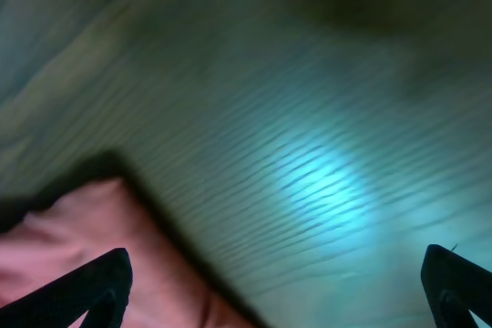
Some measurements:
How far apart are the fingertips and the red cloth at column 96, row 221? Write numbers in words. Fourteen centimetres.
